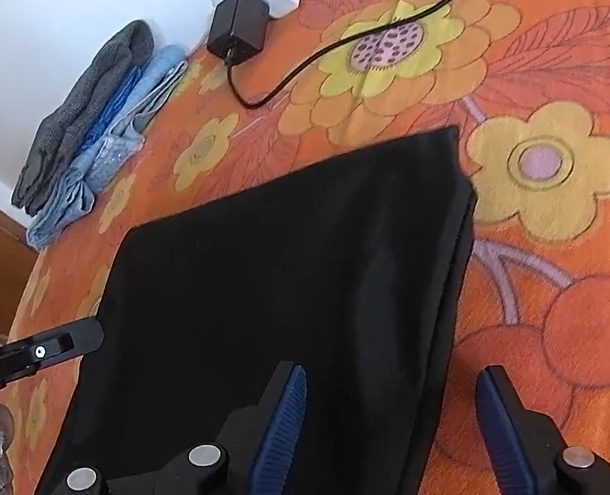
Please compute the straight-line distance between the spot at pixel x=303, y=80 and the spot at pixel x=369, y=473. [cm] 25.2 cm
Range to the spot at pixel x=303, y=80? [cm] 28.6 cm
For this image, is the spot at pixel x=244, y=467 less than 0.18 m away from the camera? Yes
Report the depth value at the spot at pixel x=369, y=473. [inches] 4.8 in
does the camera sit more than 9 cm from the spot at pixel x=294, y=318 Yes
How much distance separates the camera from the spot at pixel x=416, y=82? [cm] 21.4 cm
